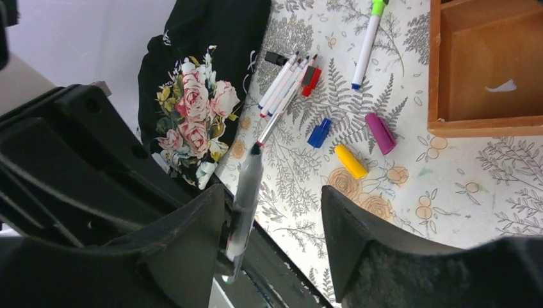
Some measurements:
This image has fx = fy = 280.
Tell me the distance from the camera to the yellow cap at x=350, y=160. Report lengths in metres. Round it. Close to 0.28 m.
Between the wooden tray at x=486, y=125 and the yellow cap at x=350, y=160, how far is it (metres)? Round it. It comes to 0.12 m.
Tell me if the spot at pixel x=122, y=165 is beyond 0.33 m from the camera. No
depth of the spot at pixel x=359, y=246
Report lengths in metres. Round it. I'd estimate 0.08 m.
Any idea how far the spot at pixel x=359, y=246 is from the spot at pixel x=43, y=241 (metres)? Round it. About 0.07 m, straight-line.
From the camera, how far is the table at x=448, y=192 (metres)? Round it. 0.23 m.
